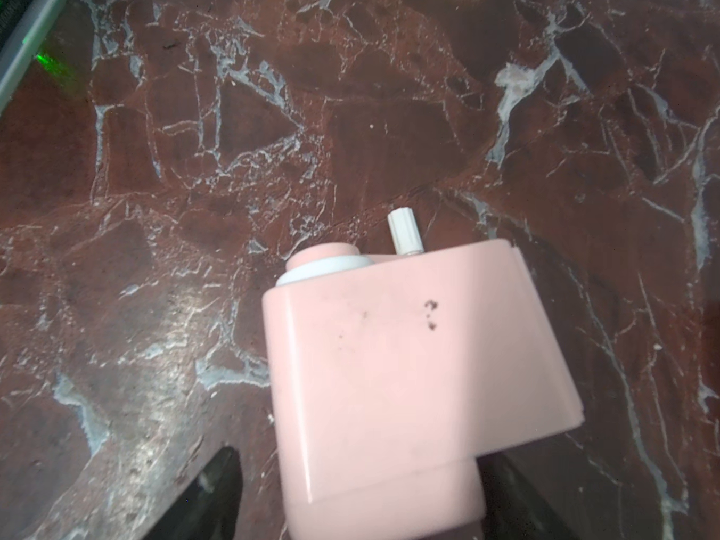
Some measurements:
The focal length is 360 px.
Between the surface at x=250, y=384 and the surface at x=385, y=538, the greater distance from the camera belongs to the surface at x=250, y=384.
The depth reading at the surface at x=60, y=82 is 17 centimetres.
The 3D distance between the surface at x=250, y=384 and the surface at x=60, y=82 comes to 17 centimetres.
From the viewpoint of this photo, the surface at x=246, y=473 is 13 centimetres away.
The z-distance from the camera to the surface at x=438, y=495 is 8 centimetres.
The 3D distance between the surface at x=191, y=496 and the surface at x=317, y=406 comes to 3 centimetres.
